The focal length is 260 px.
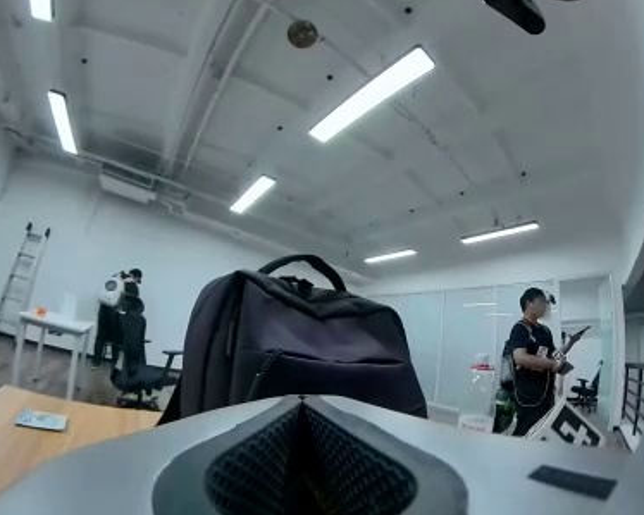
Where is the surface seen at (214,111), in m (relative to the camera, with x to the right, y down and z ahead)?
(-1.372, -1.939, 3.007)

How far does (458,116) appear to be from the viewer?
9.276ft

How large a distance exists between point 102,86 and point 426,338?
6945 mm

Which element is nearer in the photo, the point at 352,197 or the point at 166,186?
the point at 166,186

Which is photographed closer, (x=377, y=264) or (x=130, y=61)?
(x=130, y=61)

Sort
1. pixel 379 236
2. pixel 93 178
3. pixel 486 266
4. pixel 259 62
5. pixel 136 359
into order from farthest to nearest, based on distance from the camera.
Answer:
pixel 379 236, pixel 486 266, pixel 93 178, pixel 259 62, pixel 136 359

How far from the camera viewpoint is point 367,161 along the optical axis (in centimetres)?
389.3

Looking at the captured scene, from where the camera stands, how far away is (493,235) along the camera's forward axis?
3.876m

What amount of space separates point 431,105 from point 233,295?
11.137 ft

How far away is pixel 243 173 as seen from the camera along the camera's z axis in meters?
4.378

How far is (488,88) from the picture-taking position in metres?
2.376

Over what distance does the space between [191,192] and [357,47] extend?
3129 mm

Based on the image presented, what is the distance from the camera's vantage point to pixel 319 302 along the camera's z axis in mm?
396

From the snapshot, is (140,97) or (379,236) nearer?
(140,97)

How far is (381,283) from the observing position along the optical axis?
657.8 cm

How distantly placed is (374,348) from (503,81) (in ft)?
11.047

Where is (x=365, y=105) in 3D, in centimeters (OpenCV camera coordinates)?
(36.7, -122.3, 195.3)

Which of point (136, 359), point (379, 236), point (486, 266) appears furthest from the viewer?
point (379, 236)

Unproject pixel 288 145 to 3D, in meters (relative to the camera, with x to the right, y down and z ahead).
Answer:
(-0.475, -1.653, 3.661)

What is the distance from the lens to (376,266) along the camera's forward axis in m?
6.750

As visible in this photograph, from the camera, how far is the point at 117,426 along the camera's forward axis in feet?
1.539

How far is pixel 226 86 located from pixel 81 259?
11.322 ft

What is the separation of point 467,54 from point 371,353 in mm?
3077
